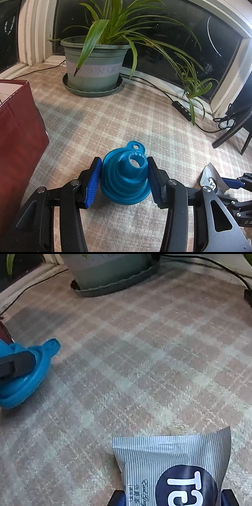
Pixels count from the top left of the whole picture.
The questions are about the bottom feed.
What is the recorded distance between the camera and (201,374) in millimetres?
170

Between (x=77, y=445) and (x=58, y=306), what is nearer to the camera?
(x=77, y=445)

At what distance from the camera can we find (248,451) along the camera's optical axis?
0.119 metres

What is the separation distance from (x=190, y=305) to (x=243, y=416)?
0.495 ft

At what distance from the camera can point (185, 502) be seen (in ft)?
0.332

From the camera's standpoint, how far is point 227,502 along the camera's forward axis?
0.086 metres

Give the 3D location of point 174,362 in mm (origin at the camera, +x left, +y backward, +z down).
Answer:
(-39, -188, -15)

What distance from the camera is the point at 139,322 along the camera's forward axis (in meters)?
0.243

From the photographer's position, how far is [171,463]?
0.119 meters

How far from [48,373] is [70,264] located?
176 mm

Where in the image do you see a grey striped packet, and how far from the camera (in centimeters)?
(171, 491), 10.7 centimeters

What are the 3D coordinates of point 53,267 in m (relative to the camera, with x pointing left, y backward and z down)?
(0.220, -0.594, -0.334)

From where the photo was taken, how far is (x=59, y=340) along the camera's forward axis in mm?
277

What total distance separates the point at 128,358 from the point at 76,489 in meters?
0.119

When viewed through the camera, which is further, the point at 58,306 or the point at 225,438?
the point at 58,306

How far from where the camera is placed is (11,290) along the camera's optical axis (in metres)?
0.558

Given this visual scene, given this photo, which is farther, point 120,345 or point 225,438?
point 120,345

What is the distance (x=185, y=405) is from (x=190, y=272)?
240 mm
